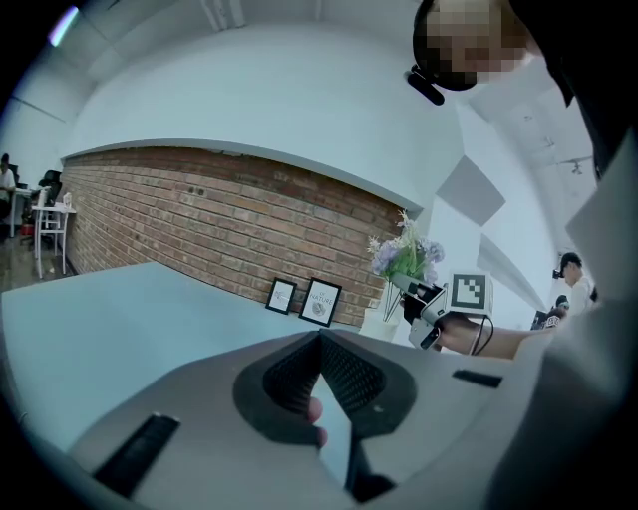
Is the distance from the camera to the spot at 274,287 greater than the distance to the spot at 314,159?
Yes.
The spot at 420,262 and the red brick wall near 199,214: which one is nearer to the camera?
The spot at 420,262.
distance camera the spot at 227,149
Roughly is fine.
57 cm.
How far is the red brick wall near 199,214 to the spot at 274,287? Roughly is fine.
54 cm.
